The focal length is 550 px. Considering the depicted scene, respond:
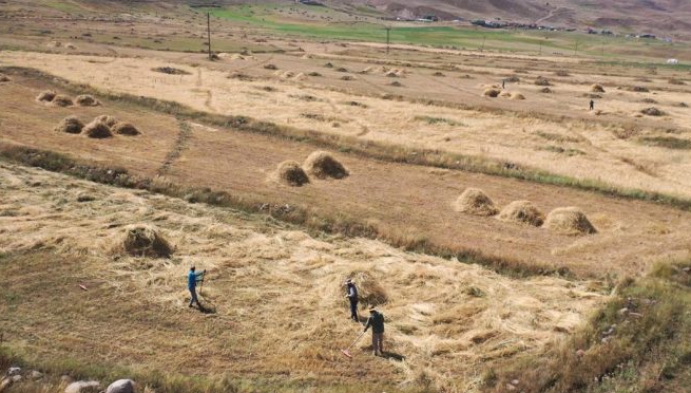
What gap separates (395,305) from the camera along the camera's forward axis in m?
19.2

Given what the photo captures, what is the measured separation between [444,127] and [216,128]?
2052 centimetres

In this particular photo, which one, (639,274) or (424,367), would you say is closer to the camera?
(424,367)

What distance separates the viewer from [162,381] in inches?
530

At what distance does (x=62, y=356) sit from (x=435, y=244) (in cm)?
1537

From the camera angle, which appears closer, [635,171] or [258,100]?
[635,171]

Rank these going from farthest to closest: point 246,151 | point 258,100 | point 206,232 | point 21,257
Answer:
point 258,100
point 246,151
point 206,232
point 21,257

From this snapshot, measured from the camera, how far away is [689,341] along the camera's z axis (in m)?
16.3

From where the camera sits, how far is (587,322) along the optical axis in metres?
17.6

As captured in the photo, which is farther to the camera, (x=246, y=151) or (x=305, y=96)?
(x=305, y=96)

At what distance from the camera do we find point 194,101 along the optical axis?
5569 centimetres

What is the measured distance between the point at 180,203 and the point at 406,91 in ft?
153

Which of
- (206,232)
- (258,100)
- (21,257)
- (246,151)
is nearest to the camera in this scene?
(21,257)

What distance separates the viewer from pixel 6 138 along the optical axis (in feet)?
120

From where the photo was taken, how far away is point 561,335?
56.4ft

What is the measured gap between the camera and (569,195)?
33.1m

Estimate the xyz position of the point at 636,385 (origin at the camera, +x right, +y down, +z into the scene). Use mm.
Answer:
(7594, 4910, 14175)

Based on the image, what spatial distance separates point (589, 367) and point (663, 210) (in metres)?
20.1

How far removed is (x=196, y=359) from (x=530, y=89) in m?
72.6

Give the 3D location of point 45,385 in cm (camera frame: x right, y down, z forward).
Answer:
(-682, 429, 1254)

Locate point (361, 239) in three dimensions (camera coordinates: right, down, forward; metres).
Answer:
(0.73, 1.97, 25.26)

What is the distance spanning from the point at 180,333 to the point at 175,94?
46.5 metres

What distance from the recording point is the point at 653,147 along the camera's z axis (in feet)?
154
